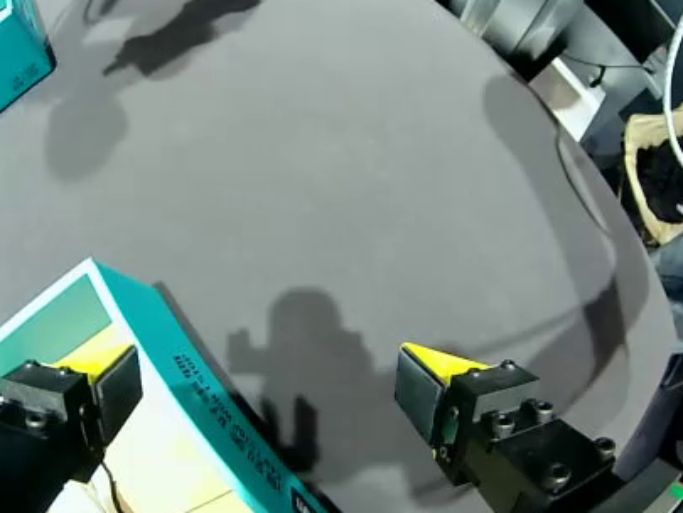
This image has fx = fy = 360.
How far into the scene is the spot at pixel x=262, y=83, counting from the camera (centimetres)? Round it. The spot at pixel x=262, y=83 appears at a camera distance of 40 cm.
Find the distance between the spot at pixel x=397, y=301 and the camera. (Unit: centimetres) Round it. Relative to the camera, the spot at pixel x=397, y=301 sits at a depth of 37 cm.
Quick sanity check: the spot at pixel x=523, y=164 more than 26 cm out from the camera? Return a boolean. true
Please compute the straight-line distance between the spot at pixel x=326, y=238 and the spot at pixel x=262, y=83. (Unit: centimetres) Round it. Going straight from the spot at pixel x=326, y=238 to the spot at pixel x=262, y=83 covers 22 cm.
